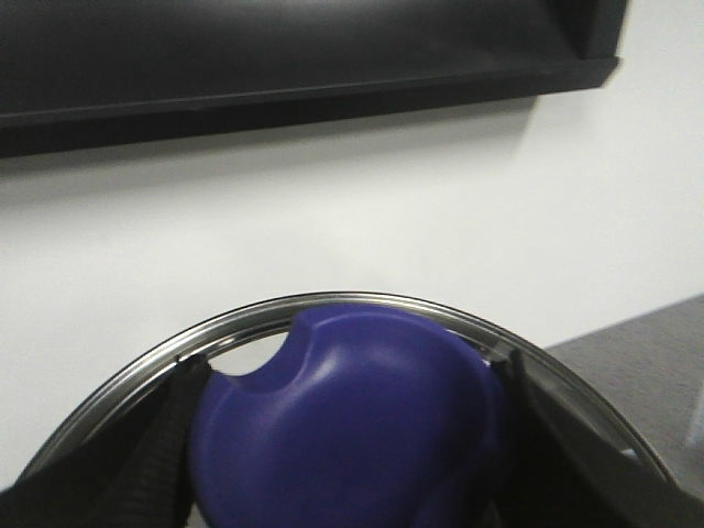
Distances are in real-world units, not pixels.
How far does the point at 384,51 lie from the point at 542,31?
14.1 cm

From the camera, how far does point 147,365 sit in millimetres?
158

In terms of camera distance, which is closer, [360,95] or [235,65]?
[235,65]

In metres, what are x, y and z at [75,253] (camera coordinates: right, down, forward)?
(-0.188, 0.009, 0.369)

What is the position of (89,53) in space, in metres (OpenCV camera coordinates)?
(-0.140, -0.099, 0.289)

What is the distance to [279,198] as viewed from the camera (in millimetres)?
422

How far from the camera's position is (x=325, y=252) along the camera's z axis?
0.46 metres

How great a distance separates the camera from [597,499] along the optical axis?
6.4cm

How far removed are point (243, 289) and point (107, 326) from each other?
0.10 metres

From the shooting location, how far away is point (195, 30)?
312mm

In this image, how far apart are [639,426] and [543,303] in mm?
147

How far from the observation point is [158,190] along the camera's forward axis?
0.38 metres

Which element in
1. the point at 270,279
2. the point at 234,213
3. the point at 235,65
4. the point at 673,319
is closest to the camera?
the point at 235,65

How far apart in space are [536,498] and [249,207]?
35.5 centimetres

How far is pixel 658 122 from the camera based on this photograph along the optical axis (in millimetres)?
570

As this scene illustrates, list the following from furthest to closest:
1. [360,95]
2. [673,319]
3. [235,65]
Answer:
[673,319] > [360,95] > [235,65]

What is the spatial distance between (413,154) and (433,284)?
0.13m

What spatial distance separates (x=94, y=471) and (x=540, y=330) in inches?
23.49

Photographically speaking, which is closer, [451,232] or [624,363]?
[451,232]

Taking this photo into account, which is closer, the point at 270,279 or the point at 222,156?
the point at 222,156

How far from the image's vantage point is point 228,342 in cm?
16.9

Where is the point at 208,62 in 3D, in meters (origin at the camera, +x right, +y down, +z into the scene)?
(-0.083, -0.102, 0.313)

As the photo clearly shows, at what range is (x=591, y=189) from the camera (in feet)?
1.86
